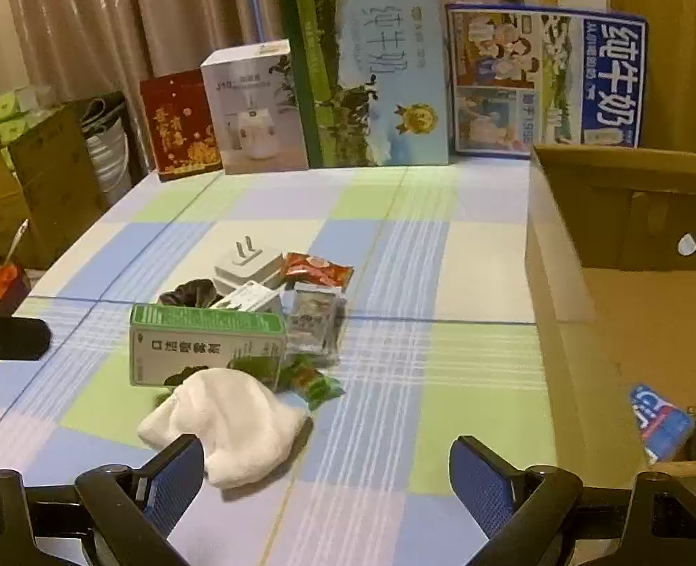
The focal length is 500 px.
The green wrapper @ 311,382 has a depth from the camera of 15 inches.
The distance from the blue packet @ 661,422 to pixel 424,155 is 20 inches.
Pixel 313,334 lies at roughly 16 inches from the camera.
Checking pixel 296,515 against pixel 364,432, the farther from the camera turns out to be pixel 364,432.
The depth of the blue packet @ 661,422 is 11 inches.
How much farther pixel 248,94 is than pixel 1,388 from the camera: 10 inches.
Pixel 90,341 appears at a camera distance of 18 inches.
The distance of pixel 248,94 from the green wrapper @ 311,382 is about 19 inches.
